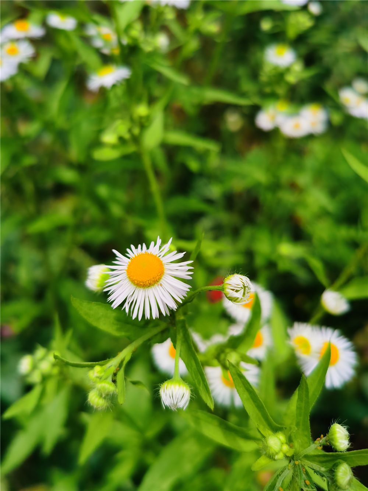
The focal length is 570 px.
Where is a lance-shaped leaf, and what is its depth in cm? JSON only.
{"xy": [221, 430], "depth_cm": 13.4}
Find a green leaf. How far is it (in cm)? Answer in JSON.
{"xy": [193, 364], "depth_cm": 12.1}
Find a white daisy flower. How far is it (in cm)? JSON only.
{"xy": [148, 280], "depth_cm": 12.5}
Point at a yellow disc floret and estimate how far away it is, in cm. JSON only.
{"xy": [145, 270], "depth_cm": 12.5}
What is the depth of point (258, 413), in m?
0.126
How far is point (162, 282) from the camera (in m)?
0.127
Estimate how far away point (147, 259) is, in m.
0.125
